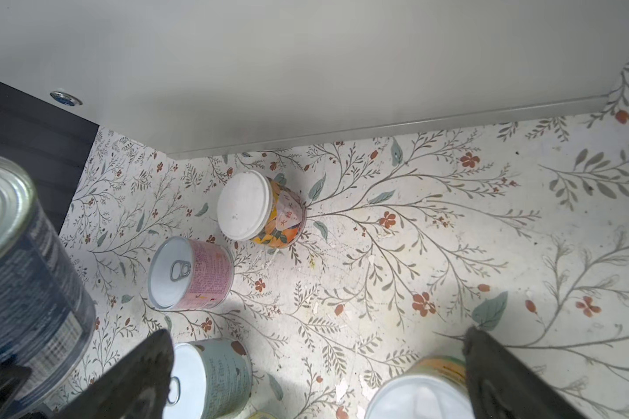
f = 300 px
lateral/vertical alignment correction for the white-lidded can located at [211, 368]
Use inches.
3.9 inches to the left, then 7.2 inches down
What distance along the pointing axis separates the jaws from the silver-lidded can located at [2, 304]? Use inches.
1.3 inches
What distance lies between the pink-labelled can located at [190, 275] and the tips of the gripper? Use inches.
10.3 inches
Does the end effector need a leftward or rightward shift to align with the silver-lidded can located at [2, 304]?
left
how far ahead of the gripper tips is the white-lidded can located at [211, 368] along its axis
Use inches.
4.3 inches
